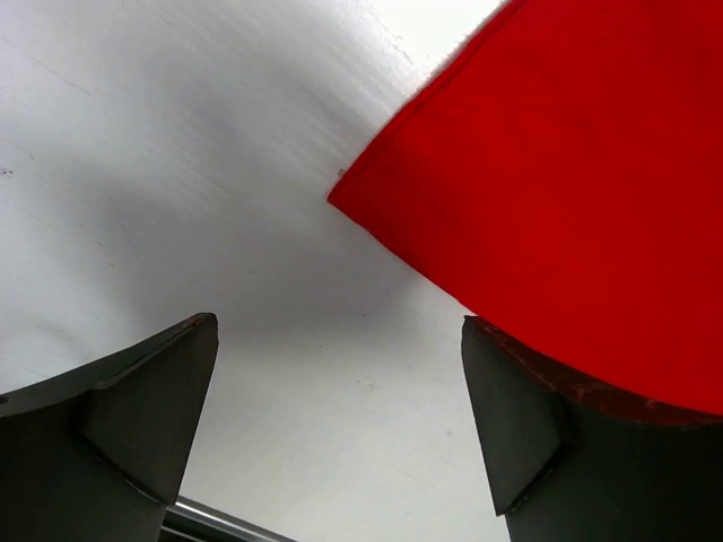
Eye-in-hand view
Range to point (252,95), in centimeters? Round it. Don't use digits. Fourteen centimetres
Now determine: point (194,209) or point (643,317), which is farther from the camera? Point (643,317)
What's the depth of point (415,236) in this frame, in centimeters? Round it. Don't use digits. Seventeen centimetres
